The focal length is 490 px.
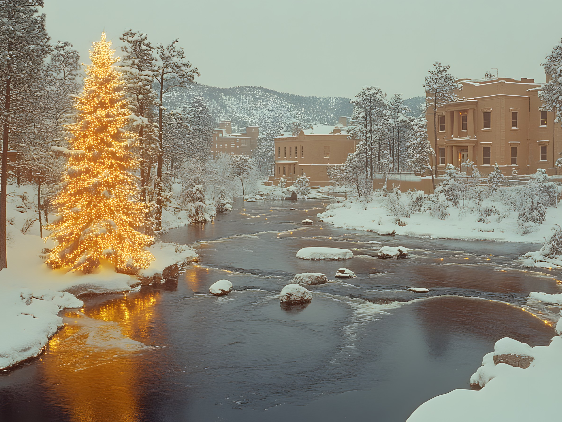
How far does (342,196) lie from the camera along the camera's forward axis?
225 ft

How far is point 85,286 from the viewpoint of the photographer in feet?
66.8

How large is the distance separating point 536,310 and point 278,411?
11246 mm

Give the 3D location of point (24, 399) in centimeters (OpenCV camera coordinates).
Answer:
(-593, 436, 1130)

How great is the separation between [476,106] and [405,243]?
26785 millimetres

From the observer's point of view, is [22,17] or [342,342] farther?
[22,17]

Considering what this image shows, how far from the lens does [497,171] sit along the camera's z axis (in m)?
43.4

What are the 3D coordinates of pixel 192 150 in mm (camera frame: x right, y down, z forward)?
(-9512, -6520, 52461)

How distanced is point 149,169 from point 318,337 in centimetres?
2226

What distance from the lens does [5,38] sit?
674 inches

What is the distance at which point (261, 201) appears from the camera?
69060mm

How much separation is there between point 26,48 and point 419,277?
19.1m

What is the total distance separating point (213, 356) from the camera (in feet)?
45.6

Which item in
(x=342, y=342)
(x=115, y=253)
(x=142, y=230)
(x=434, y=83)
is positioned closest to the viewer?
(x=342, y=342)

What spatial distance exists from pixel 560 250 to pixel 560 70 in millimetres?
9803

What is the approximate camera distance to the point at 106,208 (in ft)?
69.4

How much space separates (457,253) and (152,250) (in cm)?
1742

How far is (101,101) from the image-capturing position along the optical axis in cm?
2132

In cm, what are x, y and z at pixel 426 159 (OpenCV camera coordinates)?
(1500, -527, 5042)

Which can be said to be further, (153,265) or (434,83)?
(434,83)

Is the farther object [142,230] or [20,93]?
[142,230]

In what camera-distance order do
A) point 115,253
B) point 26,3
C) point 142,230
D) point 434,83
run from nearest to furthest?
point 26,3
point 115,253
point 142,230
point 434,83

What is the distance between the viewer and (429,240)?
33758 millimetres
